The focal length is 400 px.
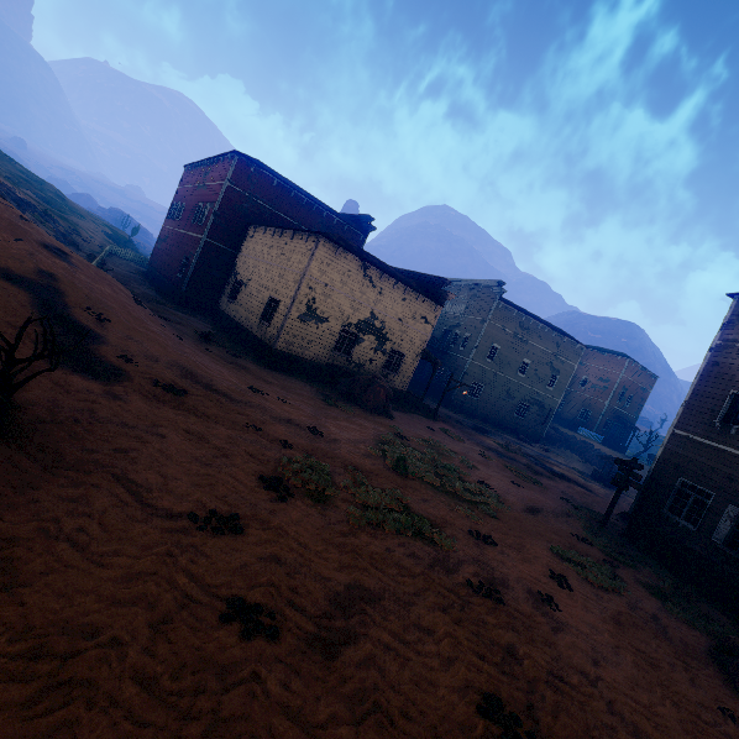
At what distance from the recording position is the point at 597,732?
17.4 feet

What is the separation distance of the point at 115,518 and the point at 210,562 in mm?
1428

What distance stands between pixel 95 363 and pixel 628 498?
33794 mm

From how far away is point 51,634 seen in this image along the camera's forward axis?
148 inches

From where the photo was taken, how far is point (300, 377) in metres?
20.8

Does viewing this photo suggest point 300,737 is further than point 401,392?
No

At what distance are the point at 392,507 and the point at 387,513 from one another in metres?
0.55

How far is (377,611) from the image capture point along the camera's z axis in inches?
232

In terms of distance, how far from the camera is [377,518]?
864 centimetres

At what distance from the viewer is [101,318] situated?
12.6 meters

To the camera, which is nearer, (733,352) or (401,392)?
(733,352)

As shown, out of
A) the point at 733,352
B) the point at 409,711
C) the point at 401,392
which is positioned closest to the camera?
the point at 409,711

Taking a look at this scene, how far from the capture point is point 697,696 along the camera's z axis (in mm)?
7221

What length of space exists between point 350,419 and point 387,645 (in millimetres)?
11680

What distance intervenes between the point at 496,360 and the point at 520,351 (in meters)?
2.80

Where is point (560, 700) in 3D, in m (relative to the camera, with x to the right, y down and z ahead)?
(2.69, 4.63, 5.63)

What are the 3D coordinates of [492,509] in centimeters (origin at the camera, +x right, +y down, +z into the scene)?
(387, 438, 1247)

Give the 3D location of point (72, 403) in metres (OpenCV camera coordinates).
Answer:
(-5.89, 0.66, 7.97)

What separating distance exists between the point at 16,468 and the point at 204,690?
411cm

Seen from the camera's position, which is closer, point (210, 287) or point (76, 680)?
point (76, 680)

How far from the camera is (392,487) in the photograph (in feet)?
36.3

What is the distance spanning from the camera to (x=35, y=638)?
144 inches

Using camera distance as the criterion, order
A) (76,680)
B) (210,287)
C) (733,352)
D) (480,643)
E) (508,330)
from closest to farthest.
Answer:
1. (76,680)
2. (480,643)
3. (733,352)
4. (210,287)
5. (508,330)
